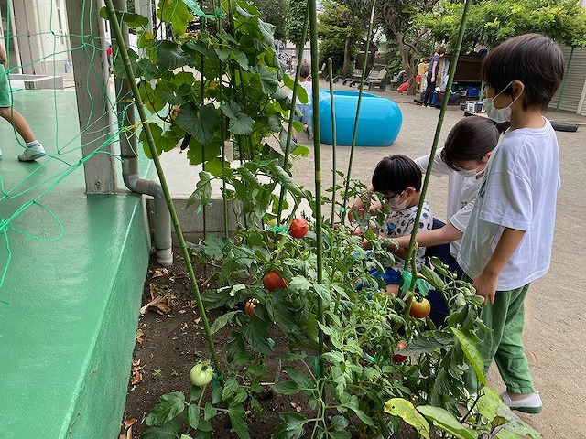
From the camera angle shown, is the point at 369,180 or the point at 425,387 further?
the point at 369,180

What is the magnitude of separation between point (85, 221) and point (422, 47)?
20.8m

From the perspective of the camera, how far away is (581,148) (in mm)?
9234

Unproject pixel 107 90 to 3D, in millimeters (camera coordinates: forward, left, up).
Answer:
(2191, 851, 594)

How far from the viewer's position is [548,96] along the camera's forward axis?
1.59m

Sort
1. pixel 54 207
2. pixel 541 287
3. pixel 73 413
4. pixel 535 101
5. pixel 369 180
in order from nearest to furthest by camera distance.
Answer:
pixel 73 413 < pixel 535 101 < pixel 54 207 < pixel 541 287 < pixel 369 180

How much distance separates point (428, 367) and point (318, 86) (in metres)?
0.83

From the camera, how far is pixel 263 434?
64.6 inches

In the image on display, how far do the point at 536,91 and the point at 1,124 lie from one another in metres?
4.19

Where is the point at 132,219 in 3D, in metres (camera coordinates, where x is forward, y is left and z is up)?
(2.09, 0.70, 0.00)

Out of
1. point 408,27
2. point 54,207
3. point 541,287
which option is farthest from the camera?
point 408,27

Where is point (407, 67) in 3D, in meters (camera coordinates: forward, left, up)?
(18.92, -4.55, 6.04)

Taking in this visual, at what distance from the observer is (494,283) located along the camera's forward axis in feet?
5.32

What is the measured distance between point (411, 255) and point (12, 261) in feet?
4.25

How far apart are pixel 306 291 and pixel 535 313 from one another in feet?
7.28

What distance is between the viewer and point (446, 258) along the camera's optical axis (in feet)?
7.72

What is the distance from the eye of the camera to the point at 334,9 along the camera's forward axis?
2302 centimetres

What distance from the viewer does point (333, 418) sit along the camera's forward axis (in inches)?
50.5

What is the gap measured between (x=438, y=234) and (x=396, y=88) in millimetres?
21504

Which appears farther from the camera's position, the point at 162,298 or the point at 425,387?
the point at 162,298

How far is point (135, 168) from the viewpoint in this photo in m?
2.36

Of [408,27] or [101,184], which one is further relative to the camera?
[408,27]

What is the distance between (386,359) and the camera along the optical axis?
1.40 meters
